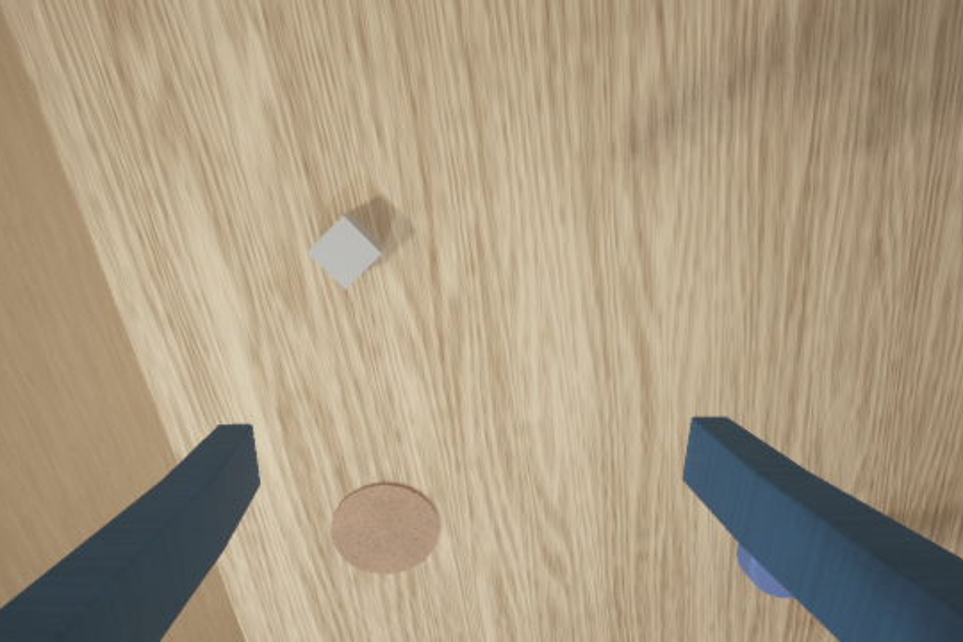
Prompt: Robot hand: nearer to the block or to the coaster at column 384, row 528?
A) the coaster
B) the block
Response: B) the block

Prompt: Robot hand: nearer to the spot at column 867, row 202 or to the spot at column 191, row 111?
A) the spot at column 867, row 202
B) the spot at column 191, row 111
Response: B) the spot at column 191, row 111

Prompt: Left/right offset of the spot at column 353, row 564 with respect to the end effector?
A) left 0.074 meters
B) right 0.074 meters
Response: A) left 0.074 meters

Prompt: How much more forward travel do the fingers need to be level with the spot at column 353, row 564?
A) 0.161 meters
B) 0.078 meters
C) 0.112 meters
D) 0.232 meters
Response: D) 0.232 meters

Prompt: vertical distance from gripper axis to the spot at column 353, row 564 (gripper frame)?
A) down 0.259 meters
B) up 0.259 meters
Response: A) down 0.259 meters

